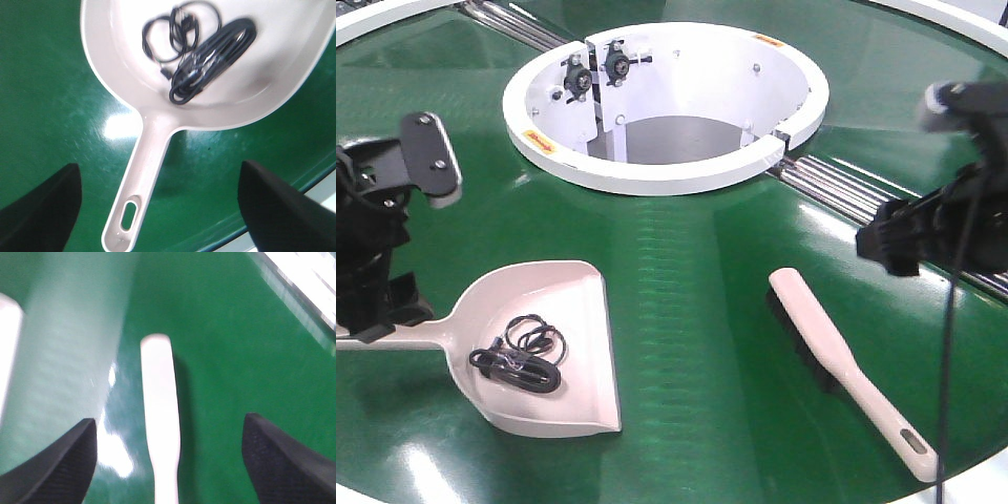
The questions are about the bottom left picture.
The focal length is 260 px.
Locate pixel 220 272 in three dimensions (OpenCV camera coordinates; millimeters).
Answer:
(83, -152, 411)

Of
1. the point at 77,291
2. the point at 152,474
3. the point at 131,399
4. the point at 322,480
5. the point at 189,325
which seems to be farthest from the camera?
the point at 77,291

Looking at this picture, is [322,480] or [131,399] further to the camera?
[131,399]

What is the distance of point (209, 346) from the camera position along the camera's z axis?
1.213 ft

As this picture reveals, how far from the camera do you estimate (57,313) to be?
15.99 inches

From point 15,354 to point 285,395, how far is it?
1.266ft

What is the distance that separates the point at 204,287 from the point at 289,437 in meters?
0.345

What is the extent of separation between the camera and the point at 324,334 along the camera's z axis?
1.186 ft

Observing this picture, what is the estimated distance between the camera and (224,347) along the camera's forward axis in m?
0.367

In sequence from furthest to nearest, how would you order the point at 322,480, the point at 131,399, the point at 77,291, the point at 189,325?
the point at 77,291, the point at 189,325, the point at 131,399, the point at 322,480

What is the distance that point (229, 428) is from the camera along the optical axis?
0.330 m

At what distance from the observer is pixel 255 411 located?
33.3 centimetres

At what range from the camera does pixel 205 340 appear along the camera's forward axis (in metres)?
0.374

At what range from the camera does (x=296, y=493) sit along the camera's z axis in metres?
0.077

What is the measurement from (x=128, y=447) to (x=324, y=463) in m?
0.282

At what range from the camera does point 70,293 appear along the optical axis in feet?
1.366

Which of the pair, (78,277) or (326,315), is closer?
(326,315)

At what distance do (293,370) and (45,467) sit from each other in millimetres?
341

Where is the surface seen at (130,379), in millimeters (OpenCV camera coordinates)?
(-52, 16, 362)

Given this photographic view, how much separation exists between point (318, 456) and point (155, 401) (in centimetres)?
22.1

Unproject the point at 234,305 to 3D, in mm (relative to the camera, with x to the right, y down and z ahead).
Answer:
(100, -94, 389)

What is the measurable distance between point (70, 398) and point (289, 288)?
0.357m
